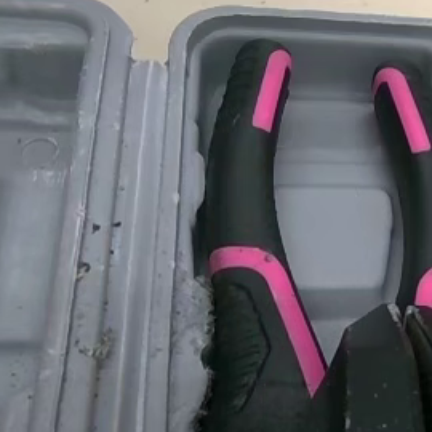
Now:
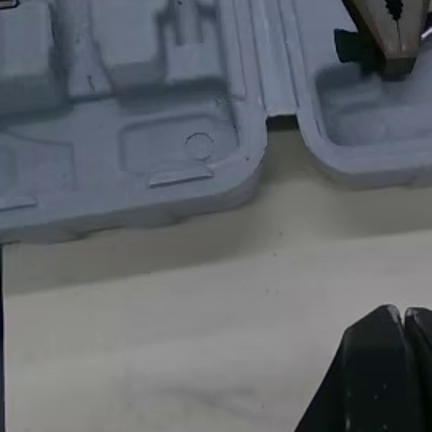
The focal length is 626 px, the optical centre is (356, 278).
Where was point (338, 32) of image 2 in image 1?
out of view
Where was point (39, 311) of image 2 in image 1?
out of view
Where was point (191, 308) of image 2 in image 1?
out of view
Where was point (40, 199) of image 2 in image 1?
out of view
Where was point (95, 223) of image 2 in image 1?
out of view
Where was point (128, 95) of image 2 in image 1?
out of view
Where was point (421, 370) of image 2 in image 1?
on the gripper
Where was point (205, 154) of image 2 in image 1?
out of view
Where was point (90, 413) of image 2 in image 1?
out of view
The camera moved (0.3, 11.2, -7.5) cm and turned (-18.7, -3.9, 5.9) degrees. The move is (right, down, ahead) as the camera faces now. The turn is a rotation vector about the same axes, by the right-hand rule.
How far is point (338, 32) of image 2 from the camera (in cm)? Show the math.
In image 1: out of view, so can't triangulate
Estimated depth: about 16.6 cm
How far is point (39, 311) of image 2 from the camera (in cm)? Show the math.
In image 1: out of view, so can't triangulate
Estimated depth: about 16.0 cm
